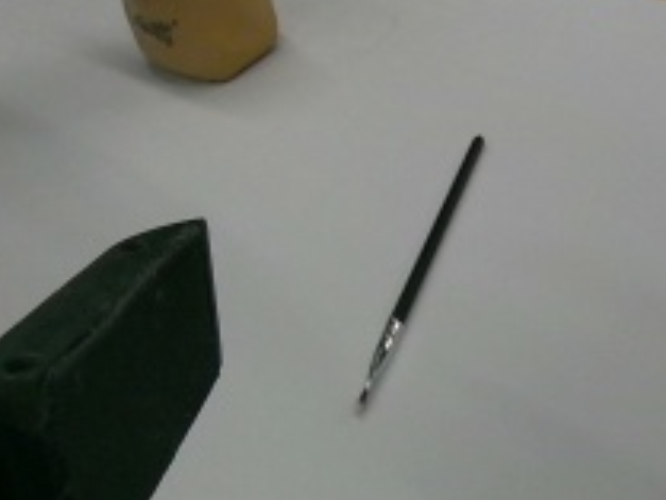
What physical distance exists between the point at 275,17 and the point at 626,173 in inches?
8.73

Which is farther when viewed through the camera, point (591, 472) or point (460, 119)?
point (460, 119)

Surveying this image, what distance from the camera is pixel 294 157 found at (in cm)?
34.0

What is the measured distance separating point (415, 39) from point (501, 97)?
8.0cm

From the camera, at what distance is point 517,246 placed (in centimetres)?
27.5

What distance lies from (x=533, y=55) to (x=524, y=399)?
21.8cm

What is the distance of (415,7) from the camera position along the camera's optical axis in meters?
0.43

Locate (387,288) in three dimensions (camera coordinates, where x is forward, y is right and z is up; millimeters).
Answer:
(273, 22, -15)

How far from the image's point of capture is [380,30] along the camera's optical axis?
414mm

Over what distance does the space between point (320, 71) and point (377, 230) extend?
0.14 meters

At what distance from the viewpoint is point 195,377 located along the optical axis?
0.302 ft

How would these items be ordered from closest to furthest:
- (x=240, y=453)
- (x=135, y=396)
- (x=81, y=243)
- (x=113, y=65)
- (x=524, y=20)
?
(x=135, y=396) → (x=240, y=453) → (x=81, y=243) → (x=524, y=20) → (x=113, y=65)

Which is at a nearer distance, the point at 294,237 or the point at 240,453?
the point at 240,453

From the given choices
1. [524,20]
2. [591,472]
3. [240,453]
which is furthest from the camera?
[524,20]

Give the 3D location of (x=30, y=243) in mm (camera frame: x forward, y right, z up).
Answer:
(330, -131, 4)

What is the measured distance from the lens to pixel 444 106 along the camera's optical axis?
1.144 feet

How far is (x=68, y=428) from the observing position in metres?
0.07

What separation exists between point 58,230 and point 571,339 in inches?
9.02

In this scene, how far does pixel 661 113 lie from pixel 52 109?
0.33 metres

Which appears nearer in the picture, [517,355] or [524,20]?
[517,355]

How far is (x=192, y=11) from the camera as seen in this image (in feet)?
1.21

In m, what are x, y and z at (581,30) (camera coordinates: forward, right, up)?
(0.379, 0.144, 0.128)

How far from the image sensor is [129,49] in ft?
1.46
